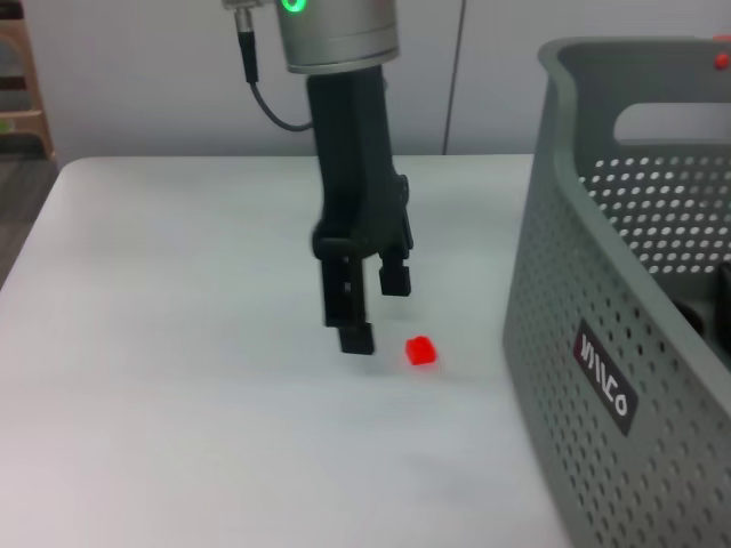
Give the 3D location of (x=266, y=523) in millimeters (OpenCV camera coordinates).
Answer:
(-53, 122, 347)

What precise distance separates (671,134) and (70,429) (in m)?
0.661

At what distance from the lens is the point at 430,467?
0.378 metres

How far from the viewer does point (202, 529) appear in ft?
1.125

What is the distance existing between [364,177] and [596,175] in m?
0.169

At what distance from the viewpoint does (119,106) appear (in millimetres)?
671

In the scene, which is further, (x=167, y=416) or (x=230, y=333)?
(x=230, y=333)

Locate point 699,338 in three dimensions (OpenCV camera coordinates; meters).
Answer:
(0.108, 0.020, 0.232)

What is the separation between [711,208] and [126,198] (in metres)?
0.458

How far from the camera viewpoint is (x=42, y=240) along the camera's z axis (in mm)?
543

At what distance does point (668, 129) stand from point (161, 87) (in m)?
0.530

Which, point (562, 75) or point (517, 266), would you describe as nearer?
point (562, 75)

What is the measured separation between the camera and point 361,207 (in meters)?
0.353

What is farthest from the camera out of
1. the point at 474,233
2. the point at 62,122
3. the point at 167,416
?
the point at 62,122

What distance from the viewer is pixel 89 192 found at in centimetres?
60.5

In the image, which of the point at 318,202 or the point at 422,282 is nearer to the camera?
the point at 422,282

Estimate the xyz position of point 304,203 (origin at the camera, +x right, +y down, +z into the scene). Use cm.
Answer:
(-6.0, -6.5, 60.6)

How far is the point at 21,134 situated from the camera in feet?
7.305

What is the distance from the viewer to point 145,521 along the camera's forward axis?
345 mm

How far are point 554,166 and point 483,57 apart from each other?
38.0cm

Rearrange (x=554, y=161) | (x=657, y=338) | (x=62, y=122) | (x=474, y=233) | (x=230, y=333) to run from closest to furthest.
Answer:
(x=657, y=338), (x=554, y=161), (x=230, y=333), (x=474, y=233), (x=62, y=122)

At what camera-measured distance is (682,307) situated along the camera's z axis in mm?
464

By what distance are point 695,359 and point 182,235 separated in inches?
16.66
